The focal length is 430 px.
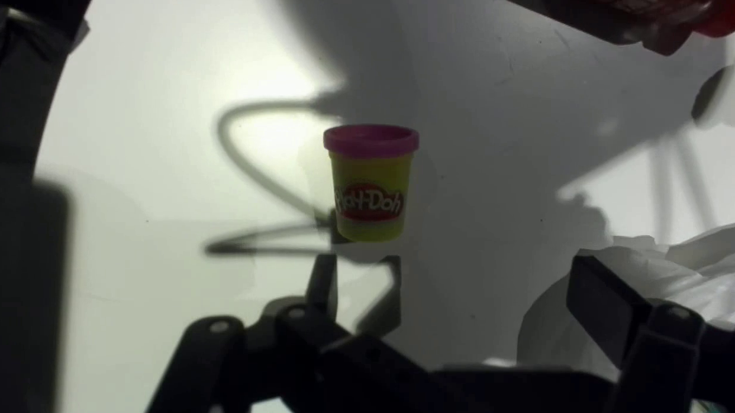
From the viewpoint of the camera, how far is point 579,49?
9.72 inches

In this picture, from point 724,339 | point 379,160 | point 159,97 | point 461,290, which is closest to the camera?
point 724,339

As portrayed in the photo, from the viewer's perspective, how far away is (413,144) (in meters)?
0.22

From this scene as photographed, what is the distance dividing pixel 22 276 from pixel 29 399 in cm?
8.7

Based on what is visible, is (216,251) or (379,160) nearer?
(379,160)

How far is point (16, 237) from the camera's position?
0.26m

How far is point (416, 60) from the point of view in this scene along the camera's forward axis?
0.25m

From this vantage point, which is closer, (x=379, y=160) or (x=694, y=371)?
(x=694, y=371)

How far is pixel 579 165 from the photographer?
0.26 metres

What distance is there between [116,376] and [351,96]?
23.7cm

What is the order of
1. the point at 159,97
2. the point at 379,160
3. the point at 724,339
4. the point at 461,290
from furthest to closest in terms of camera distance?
1. the point at 461,290
2. the point at 159,97
3. the point at 379,160
4. the point at 724,339

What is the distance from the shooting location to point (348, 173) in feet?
0.72

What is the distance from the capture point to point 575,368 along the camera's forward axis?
0.28 metres

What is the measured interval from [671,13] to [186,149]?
0.28 m

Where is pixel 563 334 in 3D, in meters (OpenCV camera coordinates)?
(0.133, 0.087, 0.292)

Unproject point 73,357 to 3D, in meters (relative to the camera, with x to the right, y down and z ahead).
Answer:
(-0.190, 0.098, 0.282)

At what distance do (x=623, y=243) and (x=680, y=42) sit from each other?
12.2cm

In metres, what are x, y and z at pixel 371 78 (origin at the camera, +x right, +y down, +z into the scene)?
(0.003, -0.073, 0.248)

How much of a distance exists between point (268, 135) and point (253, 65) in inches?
1.55

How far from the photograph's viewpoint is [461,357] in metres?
0.29

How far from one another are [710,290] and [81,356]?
38.7 cm

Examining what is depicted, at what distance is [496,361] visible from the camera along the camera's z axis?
0.30 metres
